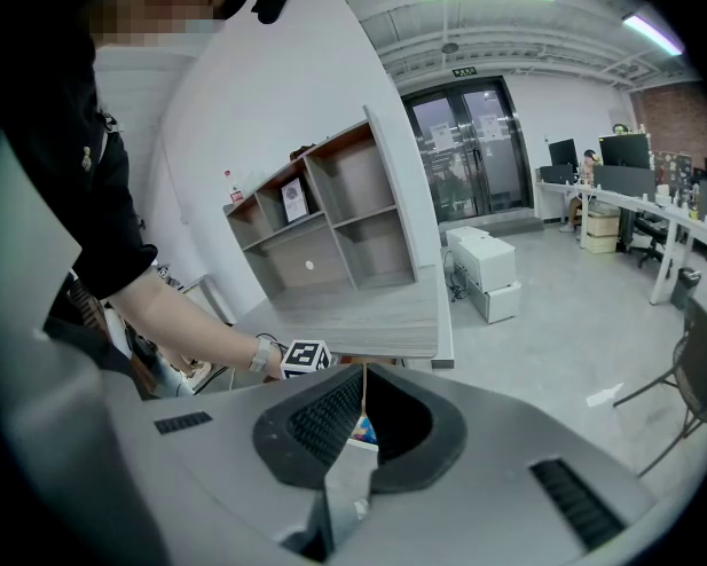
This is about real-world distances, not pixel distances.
point (504, 233) → point (379, 352) length: 326 centimeters
point (430, 207) distance from viewpoint: 58 centimeters
distance from camera to point (504, 233): 226 centimeters
lens-to-point (521, 293) distance: 115 centimeters
point (391, 248) depth (from camera): 72 centimeters
real distance point (430, 207) to point (284, 215): 68 centimeters
